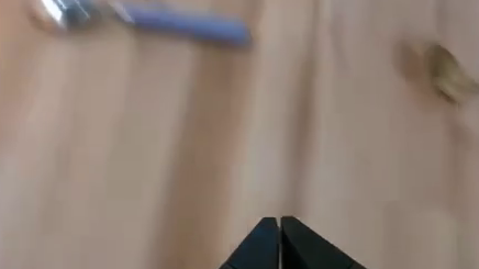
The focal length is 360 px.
Viewing this photo the right way up, on which side of the gold spoon at (448, 76) does the purple-handled spoon at (143, 19) appear: left or right?
Answer: left
If the arm picks up objects in order from the left of the image to the right, which does it grab first, the gold spoon at (448, 76) or the purple-handled spoon at (143, 19)?
Answer: the purple-handled spoon
